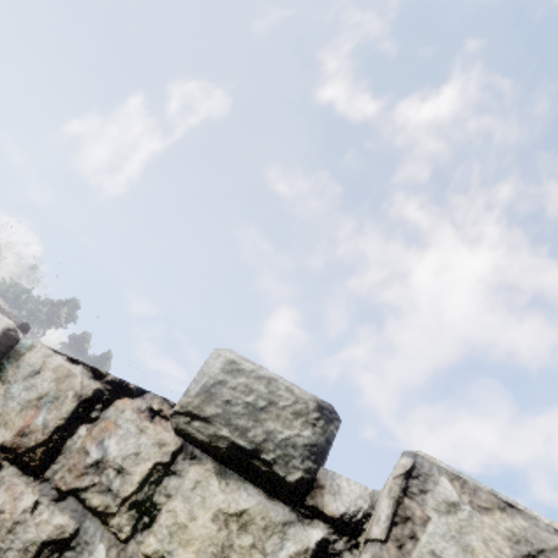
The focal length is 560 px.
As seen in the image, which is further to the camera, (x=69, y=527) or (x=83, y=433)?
(x=83, y=433)

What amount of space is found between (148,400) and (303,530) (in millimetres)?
847

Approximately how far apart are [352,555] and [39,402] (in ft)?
4.77

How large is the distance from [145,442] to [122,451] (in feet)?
0.32

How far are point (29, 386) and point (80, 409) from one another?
0.27 meters

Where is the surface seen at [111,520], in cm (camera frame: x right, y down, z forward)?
(-65, 93, 222)

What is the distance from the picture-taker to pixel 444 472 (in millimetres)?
1992

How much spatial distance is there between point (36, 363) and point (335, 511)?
1.48 m

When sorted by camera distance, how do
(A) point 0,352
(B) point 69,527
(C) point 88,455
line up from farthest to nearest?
(A) point 0,352, (C) point 88,455, (B) point 69,527

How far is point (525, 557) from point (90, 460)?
5.35ft

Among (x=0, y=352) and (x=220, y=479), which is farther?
(x=0, y=352)

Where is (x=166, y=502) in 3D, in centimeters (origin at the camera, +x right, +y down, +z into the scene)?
(-45, 87, 227)

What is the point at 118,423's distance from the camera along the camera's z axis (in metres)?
2.46

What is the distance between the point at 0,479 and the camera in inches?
90.3

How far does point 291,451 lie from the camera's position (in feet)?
7.75

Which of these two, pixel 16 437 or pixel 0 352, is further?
pixel 0 352

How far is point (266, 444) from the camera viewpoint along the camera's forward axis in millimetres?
2375

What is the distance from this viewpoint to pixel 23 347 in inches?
105

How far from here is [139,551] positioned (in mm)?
2165

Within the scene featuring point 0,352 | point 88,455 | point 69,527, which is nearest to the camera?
point 69,527

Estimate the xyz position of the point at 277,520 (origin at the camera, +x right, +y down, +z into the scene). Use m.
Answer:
(-0.01, 0.93, 2.25)

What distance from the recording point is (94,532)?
2.19m

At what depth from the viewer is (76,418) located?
2.46 m
